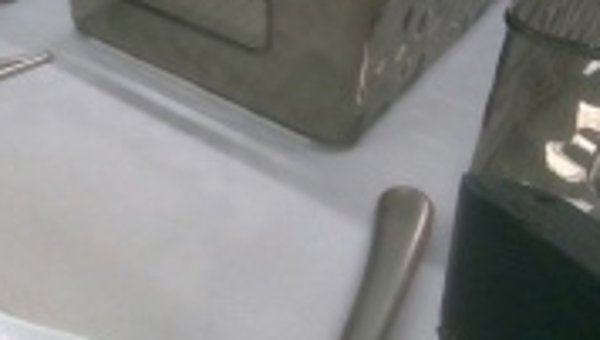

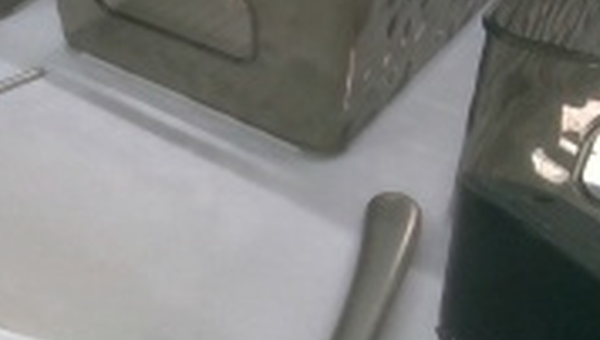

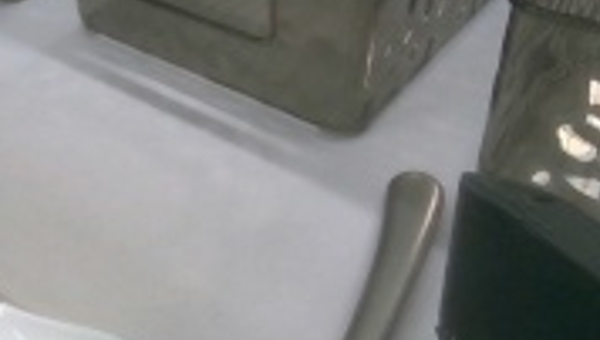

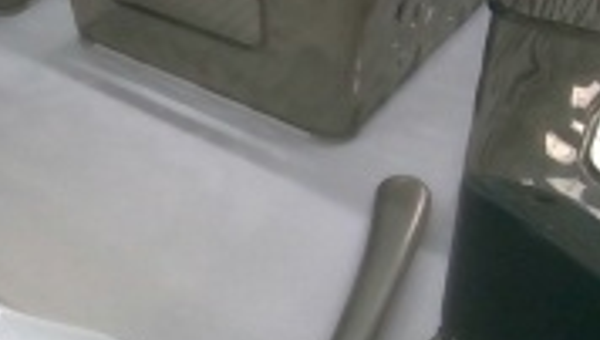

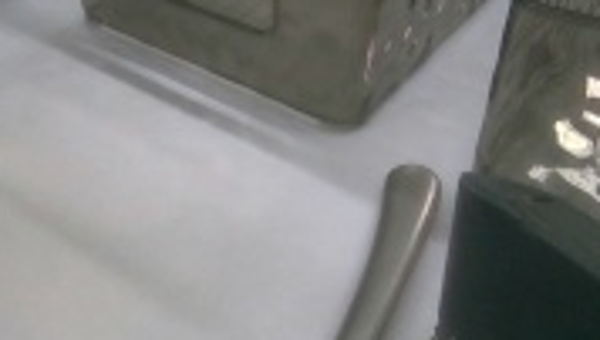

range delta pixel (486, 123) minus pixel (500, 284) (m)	0.150
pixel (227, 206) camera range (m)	0.258
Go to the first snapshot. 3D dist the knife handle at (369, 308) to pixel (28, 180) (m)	0.132
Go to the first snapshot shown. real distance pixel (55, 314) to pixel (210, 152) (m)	0.090
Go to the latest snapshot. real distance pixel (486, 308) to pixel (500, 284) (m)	0.004
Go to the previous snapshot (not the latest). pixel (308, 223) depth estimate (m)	0.260
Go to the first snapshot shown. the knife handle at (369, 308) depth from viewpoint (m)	0.230
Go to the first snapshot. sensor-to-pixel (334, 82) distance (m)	0.263
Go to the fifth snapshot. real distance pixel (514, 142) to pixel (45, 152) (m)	0.165
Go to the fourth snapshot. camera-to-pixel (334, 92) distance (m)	0.272
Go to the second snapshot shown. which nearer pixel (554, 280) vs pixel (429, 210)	pixel (554, 280)
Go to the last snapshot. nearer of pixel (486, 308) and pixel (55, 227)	pixel (486, 308)
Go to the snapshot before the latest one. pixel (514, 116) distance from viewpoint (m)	0.232
